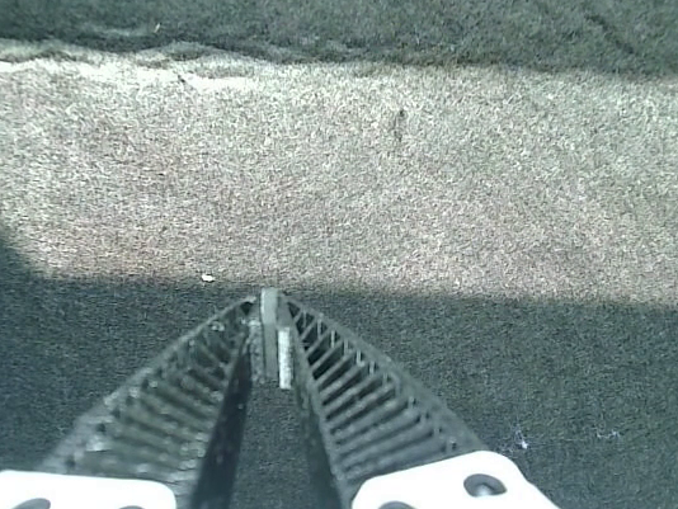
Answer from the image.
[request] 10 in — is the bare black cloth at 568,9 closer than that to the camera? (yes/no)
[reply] yes
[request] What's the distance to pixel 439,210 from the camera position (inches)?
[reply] 8.0 in
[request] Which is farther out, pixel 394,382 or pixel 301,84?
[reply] pixel 301,84
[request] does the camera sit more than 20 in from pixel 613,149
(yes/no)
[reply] no
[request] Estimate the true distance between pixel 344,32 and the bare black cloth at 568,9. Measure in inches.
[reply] 2.9 in
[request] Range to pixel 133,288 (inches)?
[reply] 8.2 in
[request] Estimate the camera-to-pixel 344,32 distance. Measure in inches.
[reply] 7.5 in
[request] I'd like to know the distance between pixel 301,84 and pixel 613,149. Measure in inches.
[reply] 4.3 in
